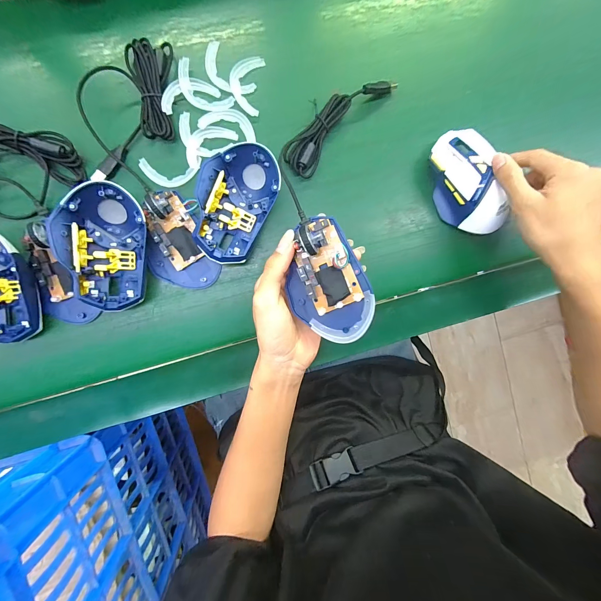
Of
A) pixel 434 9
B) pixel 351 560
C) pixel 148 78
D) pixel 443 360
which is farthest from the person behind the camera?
pixel 443 360

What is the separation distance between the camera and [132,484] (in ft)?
1.266

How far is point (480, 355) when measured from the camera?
3.894 feet

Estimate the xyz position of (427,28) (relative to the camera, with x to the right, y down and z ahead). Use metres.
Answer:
(0.146, -0.312, 0.324)

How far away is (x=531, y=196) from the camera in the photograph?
0.271m

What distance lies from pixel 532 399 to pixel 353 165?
1.317 meters

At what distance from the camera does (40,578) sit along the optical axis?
8.90 inches

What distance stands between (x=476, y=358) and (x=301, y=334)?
118.6 centimetres

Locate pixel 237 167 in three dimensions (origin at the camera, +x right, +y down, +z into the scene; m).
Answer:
(-0.066, -0.139, 0.294)

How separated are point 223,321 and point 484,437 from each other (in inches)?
49.96

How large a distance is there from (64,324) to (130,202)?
151 millimetres

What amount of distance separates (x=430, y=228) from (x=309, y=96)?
20.8cm

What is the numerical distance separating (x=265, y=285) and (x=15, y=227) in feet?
0.908

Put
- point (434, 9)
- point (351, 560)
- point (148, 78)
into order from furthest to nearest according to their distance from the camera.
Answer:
point (434, 9) → point (148, 78) → point (351, 560)

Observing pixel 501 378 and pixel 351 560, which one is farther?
pixel 501 378

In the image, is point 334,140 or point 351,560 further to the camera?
point 334,140

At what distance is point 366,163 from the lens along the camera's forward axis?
1.087 feet

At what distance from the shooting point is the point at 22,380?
0.312 m

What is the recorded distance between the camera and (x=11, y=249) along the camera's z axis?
26.3 centimetres

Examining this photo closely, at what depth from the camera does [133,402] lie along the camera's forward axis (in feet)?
1.036

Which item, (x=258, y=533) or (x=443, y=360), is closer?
(x=258, y=533)

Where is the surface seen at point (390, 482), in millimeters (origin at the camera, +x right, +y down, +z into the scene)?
(102, 207, 320)

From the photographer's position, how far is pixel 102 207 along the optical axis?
0.917 feet
